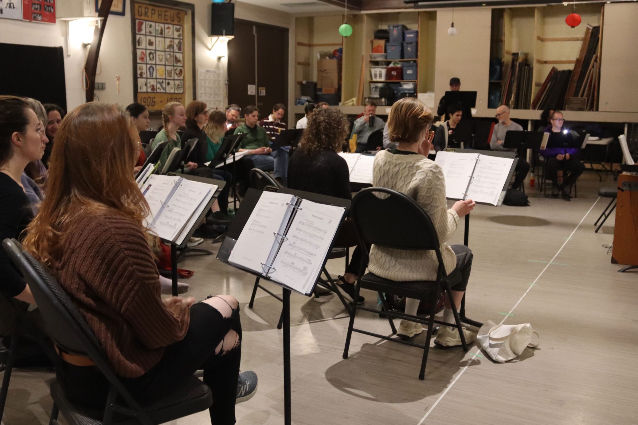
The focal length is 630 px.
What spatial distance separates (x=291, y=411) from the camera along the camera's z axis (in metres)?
2.41

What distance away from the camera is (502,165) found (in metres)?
3.55

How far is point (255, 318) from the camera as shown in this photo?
382 cm

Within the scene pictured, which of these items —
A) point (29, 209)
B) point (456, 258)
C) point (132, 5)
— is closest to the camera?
point (29, 209)

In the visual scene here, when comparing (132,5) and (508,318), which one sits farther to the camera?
(132,5)

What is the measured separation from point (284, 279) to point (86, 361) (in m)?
0.65

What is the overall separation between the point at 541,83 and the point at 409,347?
9.59m

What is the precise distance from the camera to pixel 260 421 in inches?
103

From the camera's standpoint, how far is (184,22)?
32.6 ft

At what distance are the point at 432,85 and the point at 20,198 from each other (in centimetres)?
1087

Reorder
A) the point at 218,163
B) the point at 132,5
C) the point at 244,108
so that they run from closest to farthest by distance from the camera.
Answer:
1. the point at 218,163
2. the point at 132,5
3. the point at 244,108

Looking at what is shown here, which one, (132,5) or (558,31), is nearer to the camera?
(132,5)

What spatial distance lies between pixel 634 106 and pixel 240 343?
33.4ft

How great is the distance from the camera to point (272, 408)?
272 centimetres

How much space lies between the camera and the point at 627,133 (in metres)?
10.8

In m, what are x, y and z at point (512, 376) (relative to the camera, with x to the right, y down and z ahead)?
(0.92, 0.78, 3.01)

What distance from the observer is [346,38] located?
1274cm

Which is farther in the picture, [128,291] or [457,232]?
[457,232]

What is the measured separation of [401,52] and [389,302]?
30.5ft

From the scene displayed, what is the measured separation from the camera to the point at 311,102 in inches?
405

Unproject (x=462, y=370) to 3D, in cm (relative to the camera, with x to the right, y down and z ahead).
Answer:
(70, 77, 309)

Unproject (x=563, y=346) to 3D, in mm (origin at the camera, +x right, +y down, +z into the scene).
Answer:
(1313, 722, 3383)

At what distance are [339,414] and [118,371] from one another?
4.02 feet
